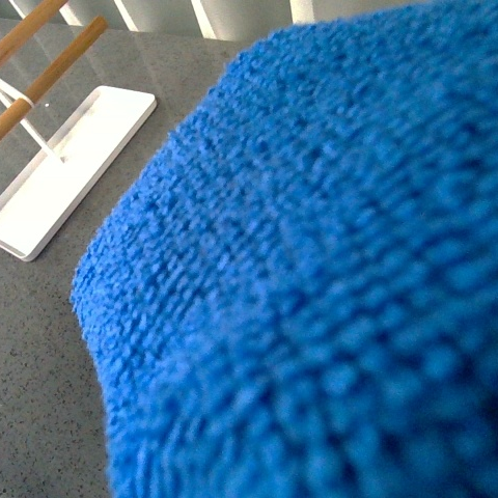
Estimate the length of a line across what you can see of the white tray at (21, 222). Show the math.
Real size ≈ 25.1 cm
Edge pixels: (0, 246), (135, 91)
Apparent size = √((135 − 0)² + (246 − 91)²) = 206 px
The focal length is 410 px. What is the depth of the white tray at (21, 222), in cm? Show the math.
Distance = focal length × real size / apparent size = 410 × 25.1 / 206 = 50.0 cm
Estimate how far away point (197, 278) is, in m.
0.066
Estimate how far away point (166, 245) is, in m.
0.073
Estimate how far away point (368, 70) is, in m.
0.070
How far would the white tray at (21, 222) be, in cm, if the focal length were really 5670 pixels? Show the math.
Distance = focal length × real size / apparent size = 5670 × 25.1 / 206 = 690.9 cm
